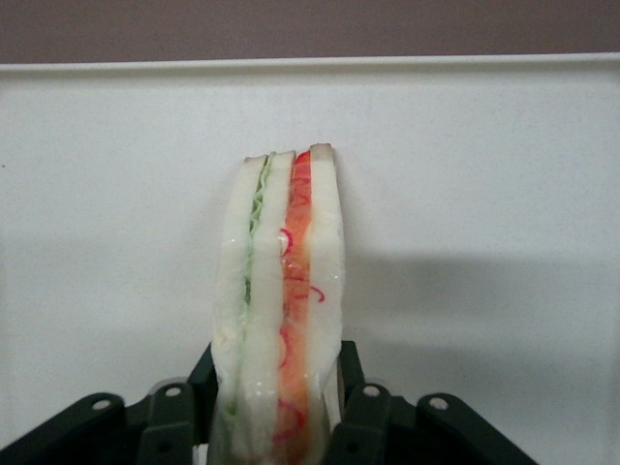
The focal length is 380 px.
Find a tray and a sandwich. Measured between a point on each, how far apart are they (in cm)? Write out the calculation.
Tray: at (484, 174), depth ≈ 19.1 cm
Sandwich: at (281, 310), depth ≈ 13.4 cm
Difference in the image plane ≈ 11.5 cm
Depth difference = 19.1 - 13.4 = 5.7 cm
Total distance = √(difference in the image plane² + depth difference²) = √(11.5² + 5.7²) = 12.8 cm
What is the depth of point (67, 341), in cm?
22.4
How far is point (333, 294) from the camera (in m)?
0.137
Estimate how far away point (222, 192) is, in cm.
20.5
